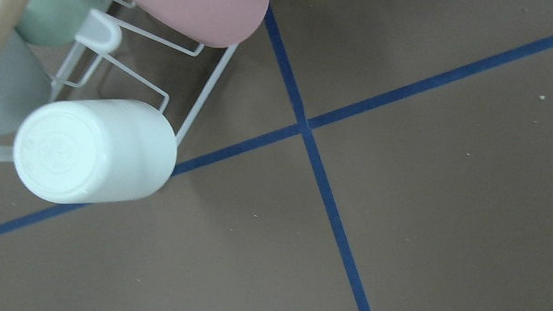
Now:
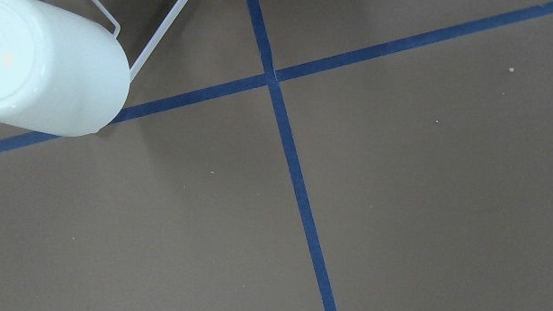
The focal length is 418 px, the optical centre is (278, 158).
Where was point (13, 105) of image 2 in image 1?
[82, 191]
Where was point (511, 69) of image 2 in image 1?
[541, 97]
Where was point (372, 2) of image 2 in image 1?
[394, 47]
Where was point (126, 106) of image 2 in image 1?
[178, 163]
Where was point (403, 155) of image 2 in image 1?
[437, 190]
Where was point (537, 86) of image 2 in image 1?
out of view
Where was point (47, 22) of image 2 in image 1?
[104, 121]
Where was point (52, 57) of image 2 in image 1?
[109, 150]
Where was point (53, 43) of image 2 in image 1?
[109, 138]
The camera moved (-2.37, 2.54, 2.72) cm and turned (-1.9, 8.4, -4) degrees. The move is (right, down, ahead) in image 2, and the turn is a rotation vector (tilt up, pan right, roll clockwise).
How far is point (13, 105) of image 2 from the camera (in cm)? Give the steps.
Match in image 1: (82, 191)
Lens distortion: small
With the camera's turn undone = (82, 191) rotated by (1.9, -8.4, 4) degrees = (0, 162)
Disparity in y = 162 − 105 = 57 px
Pixels from centre = 162 − 158 = 4 px
Depth = (focal length × move down − pixels from centre × move ahead) ÷ disparity = (418 × 2.54 − 4 × 2.72) ÷ 57 = (1061.72 − 10.88) ÷ 57 = 1050.84 ÷ 57 = 18.4 cm
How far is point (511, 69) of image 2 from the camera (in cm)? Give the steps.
Match in image 1: (541, 97)
Lens distortion: small
With the camera's turn undone = (541, 97) rotated by (1.9, -8.4, 4) degrees = (467, 103)
Disparity in x = 467 − 511 = -44 px
Pixels from centre = 467 − 278 = 189 px
Depth = (focal length × move right − pixels from centre × move ahead) ÷ disparity = (418 × (-2.37) − 189 × 2.72) ÷ (-44) = (-990.66 − 514.08) ÷ (-44) = -1504.74 ÷ (-44) = 34.2 cm
